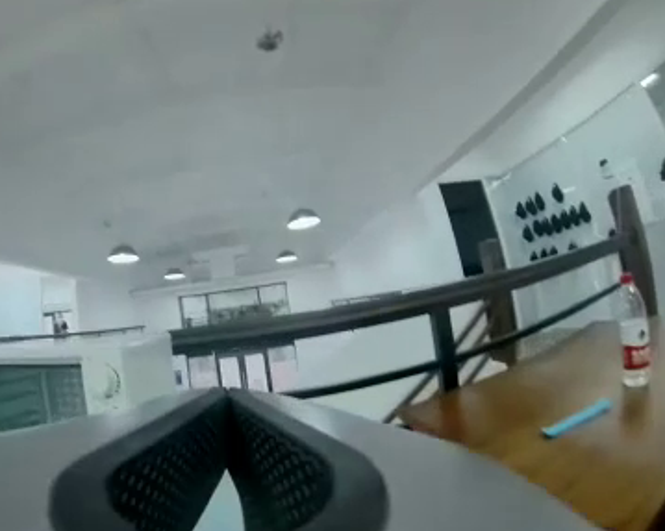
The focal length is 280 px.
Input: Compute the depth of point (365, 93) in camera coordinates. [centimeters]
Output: 335.5 cm.
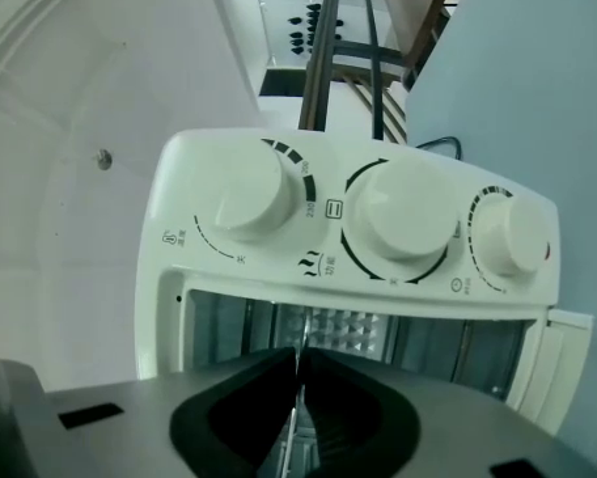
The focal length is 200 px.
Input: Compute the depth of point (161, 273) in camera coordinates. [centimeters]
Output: 9.7 cm.
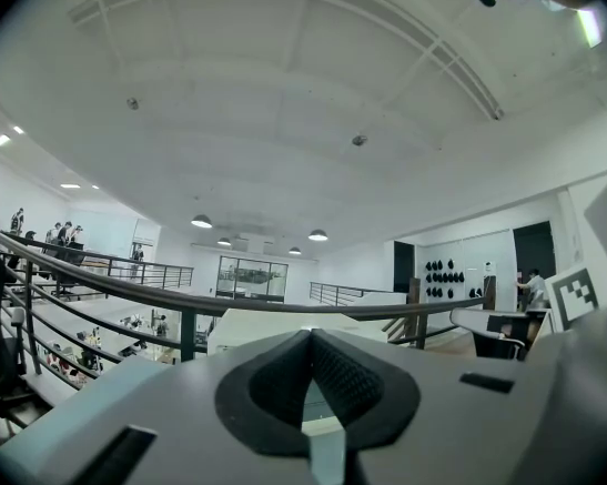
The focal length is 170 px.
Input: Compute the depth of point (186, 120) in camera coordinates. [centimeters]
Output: 218.4 cm.
